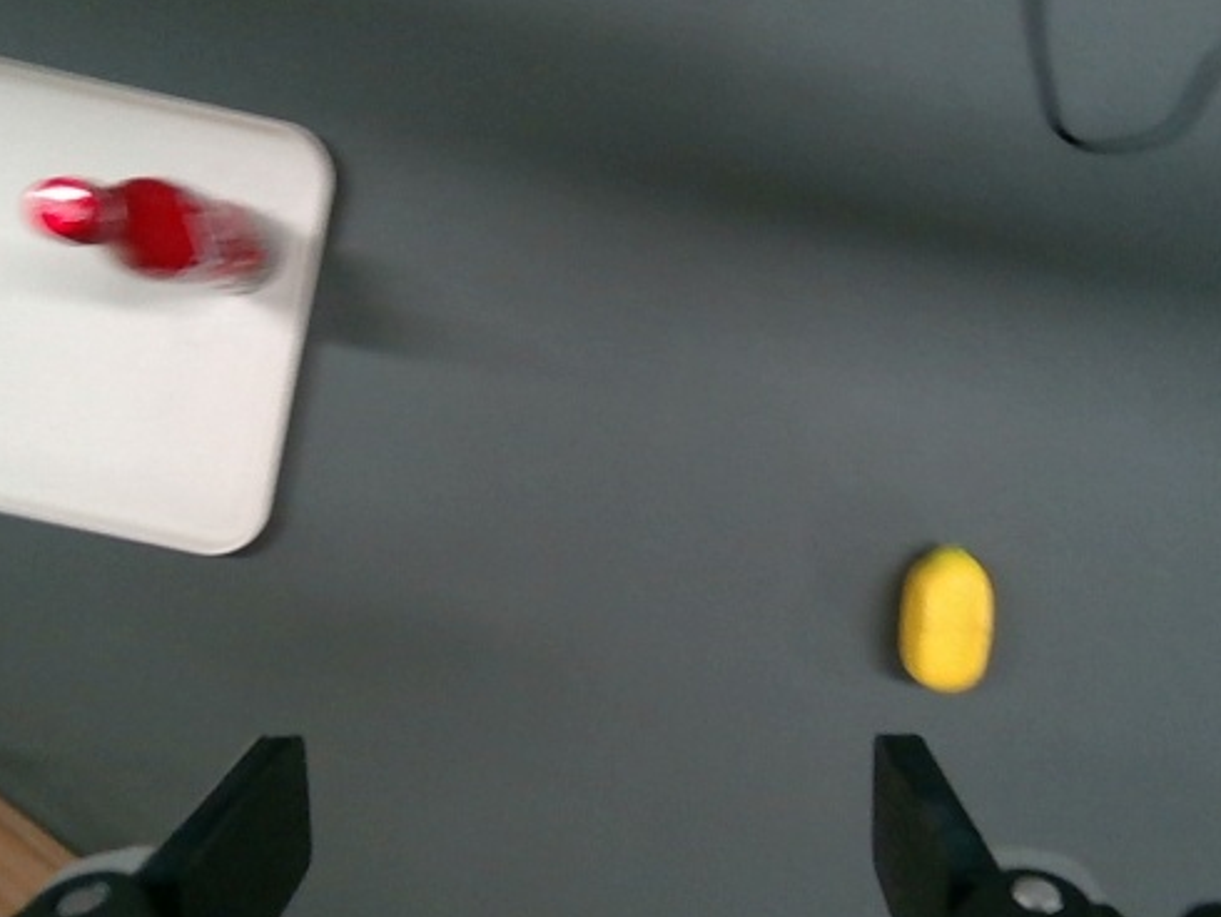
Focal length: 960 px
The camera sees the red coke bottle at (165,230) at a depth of 47 cm.
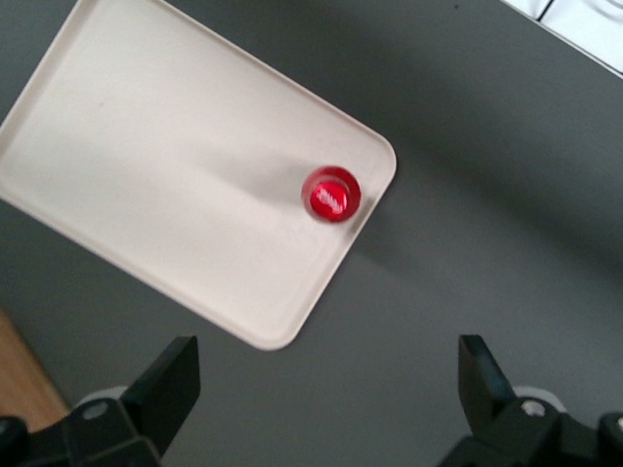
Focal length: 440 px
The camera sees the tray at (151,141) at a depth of 48 cm.
